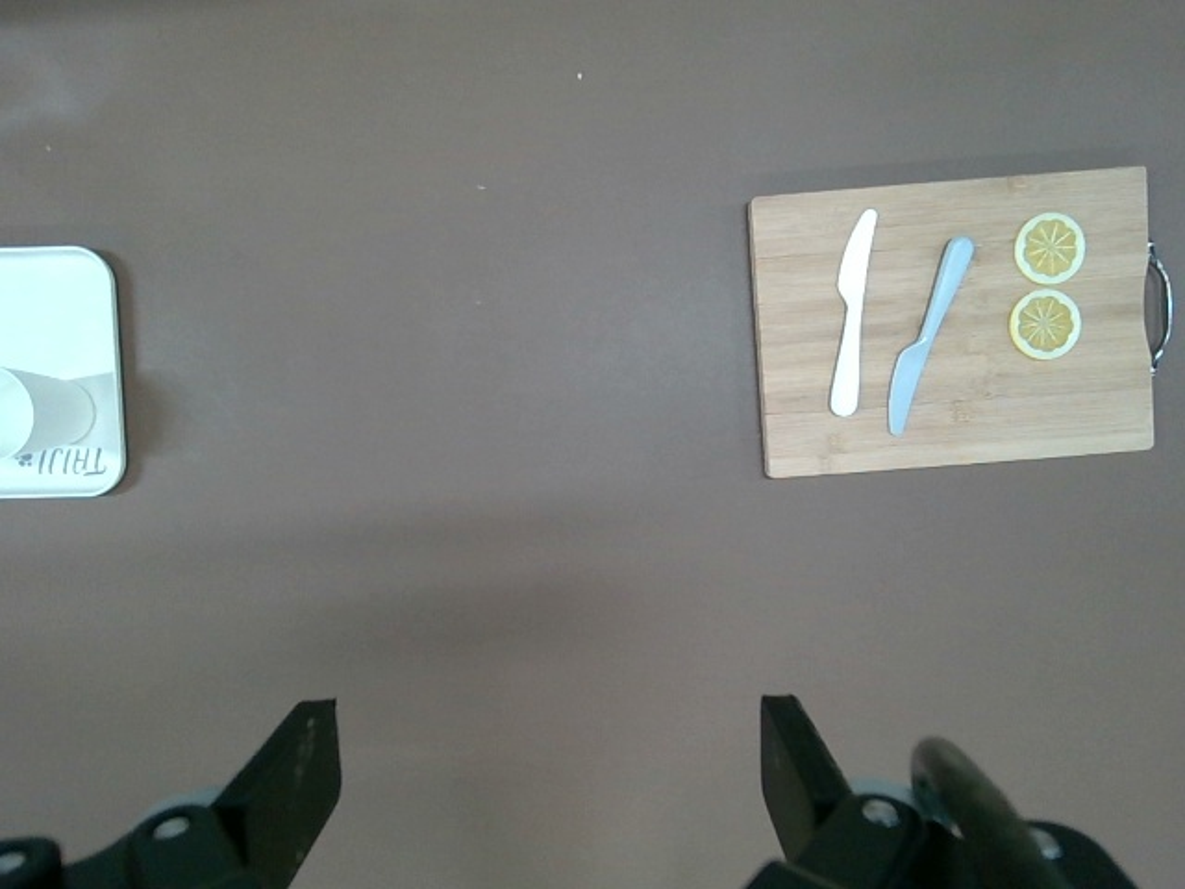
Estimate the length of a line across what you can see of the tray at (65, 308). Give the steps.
Actual span ≈ 22.1 cm
Edges: (63, 247), (63, 497)
Span in the image = 497 - 247 = 250 px
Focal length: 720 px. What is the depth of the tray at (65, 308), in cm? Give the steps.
Depth = focal length * actual span / span in the image = 720 * 22.1 / 250 = 63.6 cm
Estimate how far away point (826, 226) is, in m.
0.61
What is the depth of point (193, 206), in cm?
62.6
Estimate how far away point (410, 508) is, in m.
0.64
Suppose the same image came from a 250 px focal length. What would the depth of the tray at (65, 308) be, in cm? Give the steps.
Depth = focal length * actual span / span in the image = 250 * 22.1 / 250 = 22.1 cm
